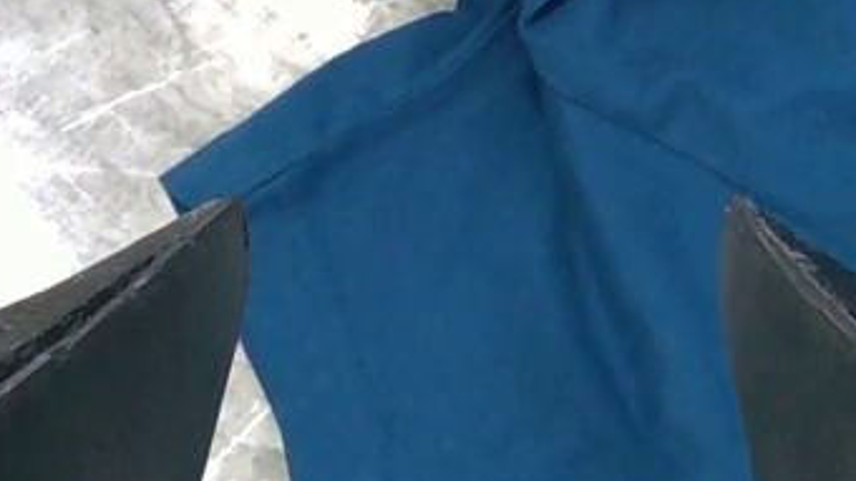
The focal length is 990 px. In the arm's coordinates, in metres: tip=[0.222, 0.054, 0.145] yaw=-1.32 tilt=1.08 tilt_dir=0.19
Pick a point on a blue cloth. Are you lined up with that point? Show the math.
Blue cloth: pixel (489, 192)
Going straight down, the gripper lands at: (443, 267)
Gap right in the picture ≈ 0.012 m
Gap up in the picture ≈ 0.021 m
Picture right, in the arm's axes = (cos(yaw), sin(yaw)) = (cos(-1.32), sin(-1.32)) = (0.248, -0.969)
Picture up, in the arm's axes = (-sin(yaw), cos(yaw)) = (0.969, 0.248)
Move = gap right · picture right + gap up · picture up = 0.012 · (0.248, -0.969) + 0.021 · (0.969, 0.248) = (0.023, -0.006) m
New position = tip + move = (0.222, 0.054) + (0.023, -0.006) = (0.245, 0.048) m
Length of the move = √(0.023² + (-0.006)²) = 0.024 m
Lined up (within 0.02 m)? 0.024 ≥ 0.02, so no
